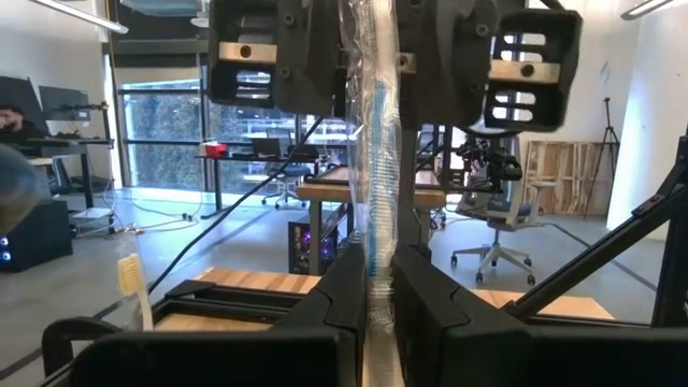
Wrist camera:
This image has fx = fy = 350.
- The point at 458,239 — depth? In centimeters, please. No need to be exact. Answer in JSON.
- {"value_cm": 357}
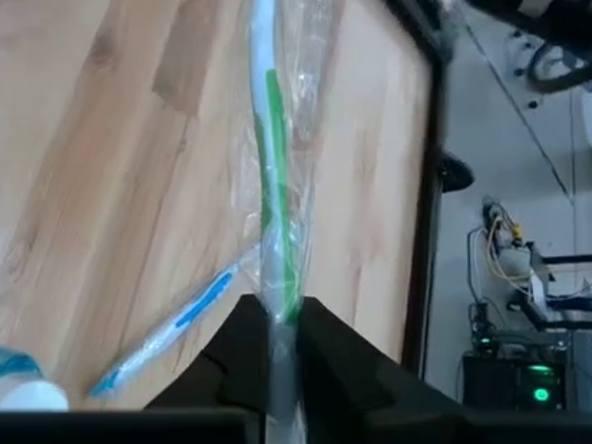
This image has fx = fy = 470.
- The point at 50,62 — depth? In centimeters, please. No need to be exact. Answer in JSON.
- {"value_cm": 24}
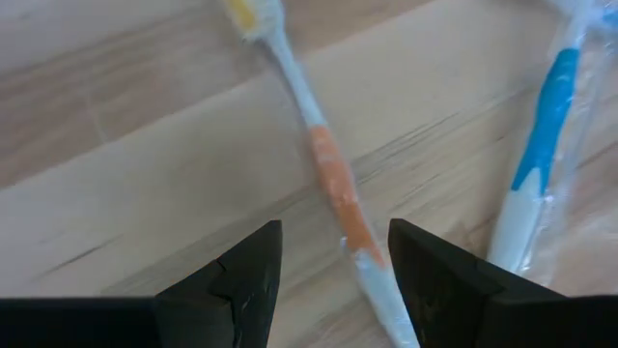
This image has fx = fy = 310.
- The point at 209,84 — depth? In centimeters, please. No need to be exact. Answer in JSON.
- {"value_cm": 11}
